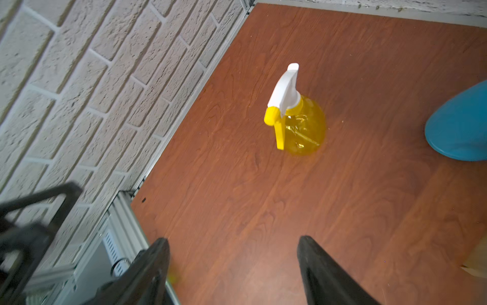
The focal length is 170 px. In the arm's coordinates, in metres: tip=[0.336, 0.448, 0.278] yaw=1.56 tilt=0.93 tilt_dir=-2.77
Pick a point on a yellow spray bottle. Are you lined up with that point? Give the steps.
Yellow spray bottle: at (295, 115)
Spot straight below the gripper: (300, 229)
Gap right in the image ≈ 0.028 m, ignoring height (the point only appears left of the landing spot because of the viewpoint)
Gap up in the image ≈ 0.146 m
Image right, in the arm's axes = (cos(yaw), sin(yaw)) = (cos(1.56), sin(1.56)) = (0.011, 1.000)
Image up, in the arm's axes = (-sin(yaw), cos(yaw)) = (-1.000, 0.011)
Move = gap right × image right + gap up × image up = 0.028 × (0.011, 1.000) + 0.146 × (-1.000, 0.011) = (-0.146, 0.030) m
Target = tip + move = (0.336, 0.448) + (-0.146, 0.030) = (0.190, 0.478) m
Distance to move = √((-0.146)² + 0.030²) = 0.149 m
Lined up (within 0.02 m)? 0.149 ≥ 0.02, so no
